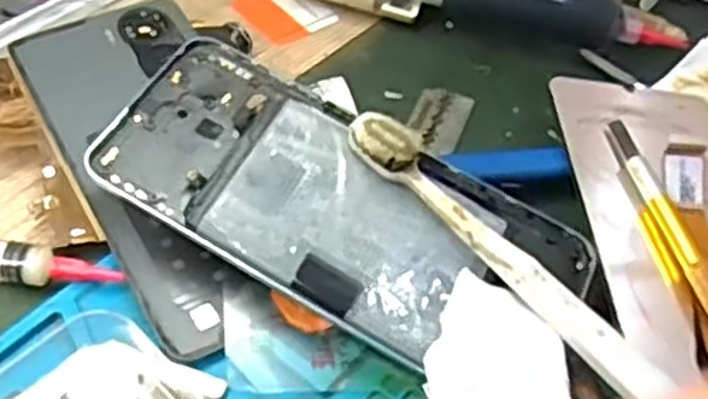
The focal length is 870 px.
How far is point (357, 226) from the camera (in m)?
0.30
